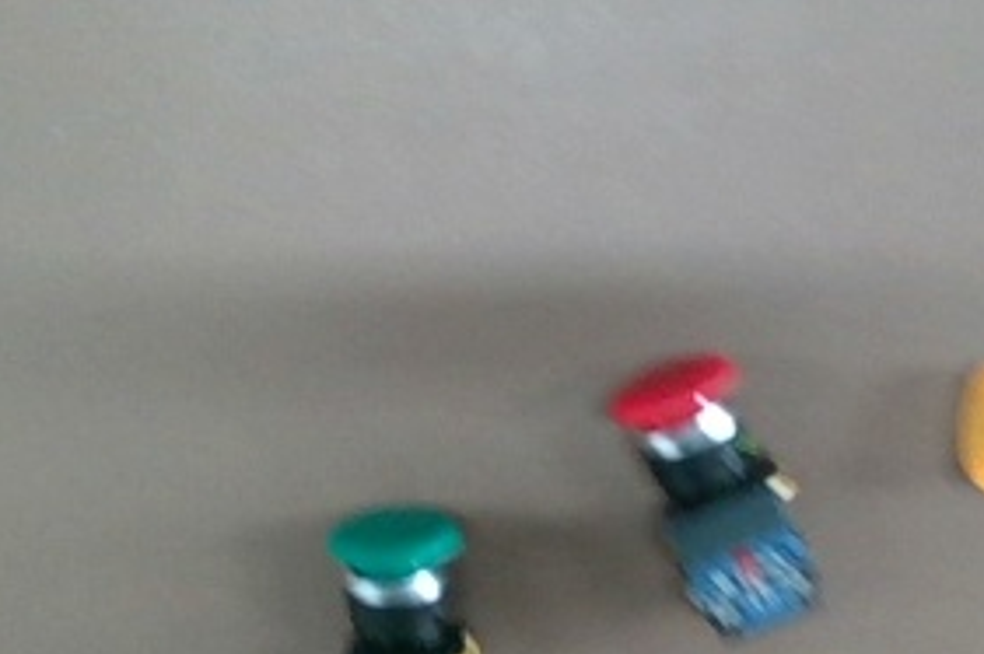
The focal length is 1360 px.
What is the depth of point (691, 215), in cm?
40.2
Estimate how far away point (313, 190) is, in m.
0.394
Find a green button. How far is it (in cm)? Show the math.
Pixel: (383, 543)
Endpoints: (330, 543), (463, 543)
Span in pixels = 463 - 330 = 133 px
Real span ≈ 3.9 cm
Distance = focal length * real span / span in pixels = 1360 * 3.9 / 133 = 39.9 cm
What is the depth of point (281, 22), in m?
0.387
